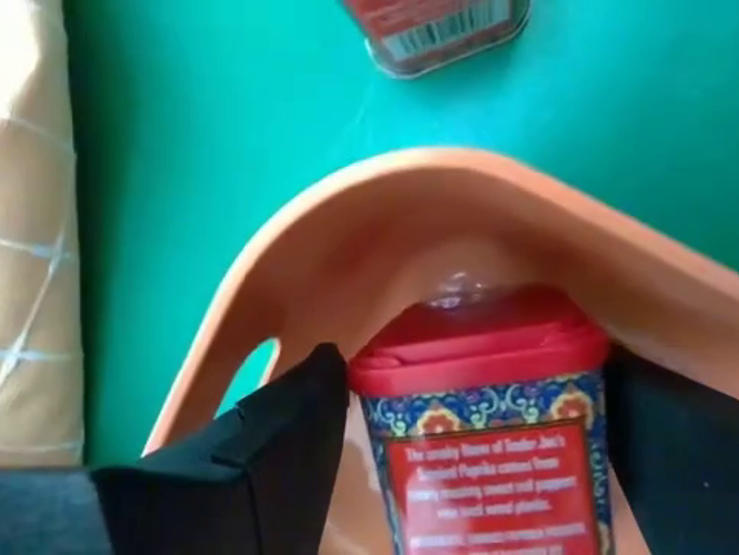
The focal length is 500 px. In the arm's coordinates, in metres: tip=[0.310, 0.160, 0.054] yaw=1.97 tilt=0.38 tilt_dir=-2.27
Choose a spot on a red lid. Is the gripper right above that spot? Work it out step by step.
Red lid: pixel (479, 352)
Going straight down, the gripper lands at: (467, 370)
Gap right in the picture ≈ 0.004 m
Gap up in the picture ≈ 0.008 m
Picture right, in the arm's axes = (cos(yaw), sin(yaw)) = (cos(1.97), sin(1.97)) = (-0.389, 0.921)
Picture up, in the arm's axes = (-sin(yaw), cos(yaw)) = (-0.921, -0.389)
Move = gap right · picture right + gap up · picture up = 0.004 · (-0.389, 0.921) + 0.008 · (-0.921, -0.389) = (-0.009, 0.001) m
New position = tip + move = (0.310, 0.160) + (-0.009, 0.001) = (0.301, 0.161) m
Distance to move = √((-0.009)² + 0.001²) = 0.009 m
Lined up (within 0.02 m)? 0.009 < 0.02, so yes
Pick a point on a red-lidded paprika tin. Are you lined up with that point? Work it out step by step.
Red-lidded paprika tin: pixel (481, 440)
Going straight down, the gripper lands at: (467, 370)
Gap right in the picture ≈ 0.005 m
Gap up in the picture ≈ -0.006 m
Picture right, in the arm's axes = (cos(yaw), sin(yaw)) = (cos(1.97), sin(1.97)) = (-0.389, 0.921)
Picture up, in the arm's axes = (-sin(yaw), cos(yaw)) = (-0.921, -0.389)
Move = gap right · picture right + gap up · picture up = 0.005 · (-0.389, 0.921) + (-0.006) · (-0.921, -0.389) = (0.004, 0.007) m
New position = tip + move = (0.310, 0.160) + (0.004, 0.007) = (0.314, 0.167) m
Distance to move = √(0.004² + 0.007²) = 0.008 m
Lined up (within 0.02 m)? 0.008 < 0.02, so yes
